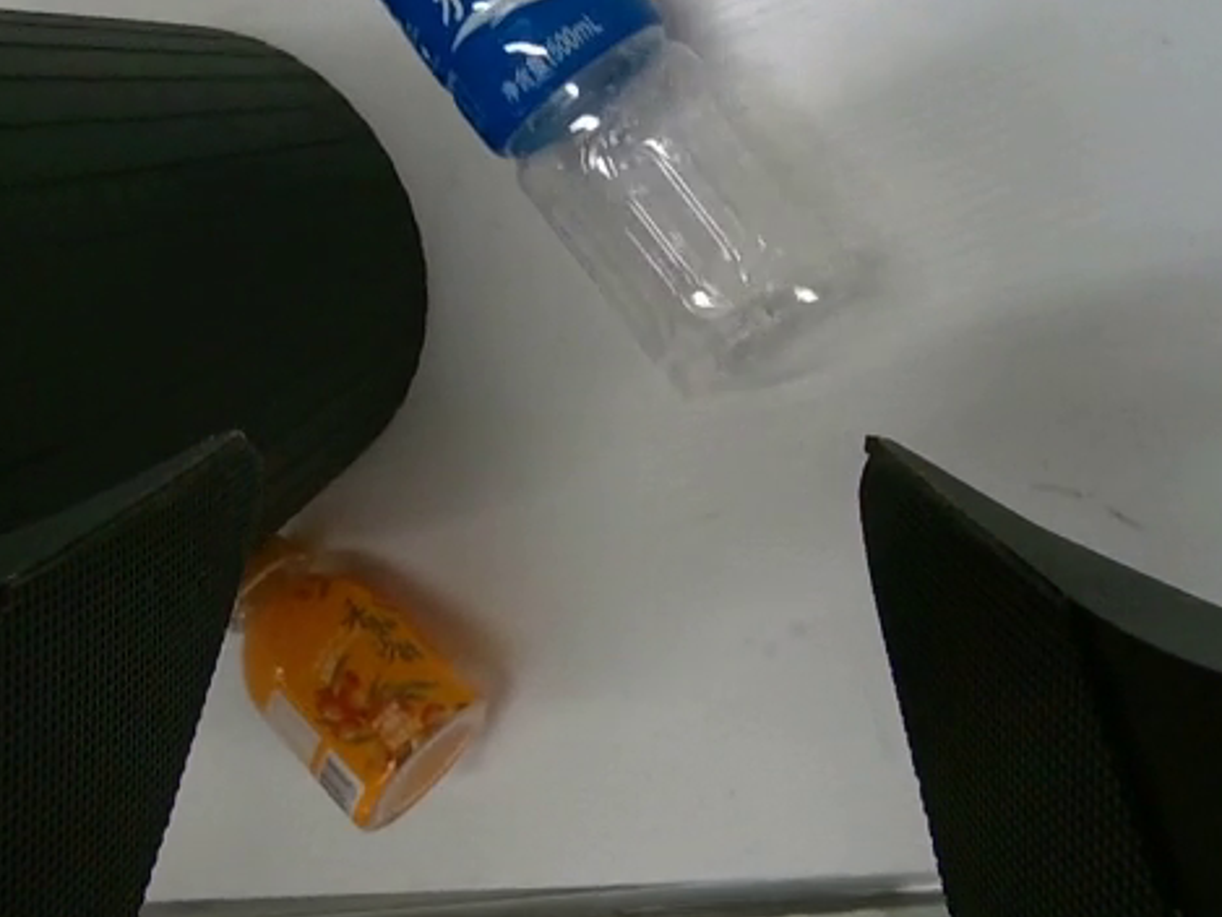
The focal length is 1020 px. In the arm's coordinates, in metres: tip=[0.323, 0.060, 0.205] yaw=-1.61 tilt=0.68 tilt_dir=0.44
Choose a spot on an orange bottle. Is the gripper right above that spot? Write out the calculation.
Orange bottle: pixel (376, 709)
Where the gripper would land: (769, 250)
Offset right in the image ≈ -0.128 m
Offset up in the image ≈ -0.175 m
Image right, in the arm's axes = (cos(yaw), sin(yaw)) = (cos(-1.61), sin(-1.61)) = (-0.039, -0.999)
Image up, in the arm's axes = (-sin(yaw), cos(yaw)) = (0.999, -0.039)
Move = offset right × image right + offset up × image up = -0.128 × (-0.039, -0.999) + (-0.175) × (0.999, -0.039) = (-0.170, 0.135) m
New position = tip + move = (0.323, 0.060) + (-0.170, 0.135) = (0.153, 0.195) m
Length of the move = √((-0.170)² + 0.135²) = 0.217 m
Lined up (within 0.02 m)? 0.217 ≥ 0.02, so no
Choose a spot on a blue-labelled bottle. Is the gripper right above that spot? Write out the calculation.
Blue-labelled bottle: pixel (551, 50)
Where the gripper would land: (769, 250)
Offset right in the image ≈ -0.054 m
Offset up in the image ≈ 0.054 m
Image right, in the arm's axes = (cos(yaw), sin(yaw)) = (cos(-1.61), sin(-1.61)) = (-0.039, -0.999)
Image up, in the arm's axes = (-sin(yaw), cos(yaw)) = (0.999, -0.039)
Move = offset right × image right + offset up × image up = -0.054 × (-0.039, -0.999) + 0.054 × (0.999, -0.039) = (0.056, 0.052) m
New position = tip + move = (0.323, 0.060) + (0.056, 0.052) = (0.379, 0.112) m
Length of the move = √(0.056² + 0.052²) = 0.076 m
Lined up (within 0.02 m)? 0.076 ≥ 0.02, so no
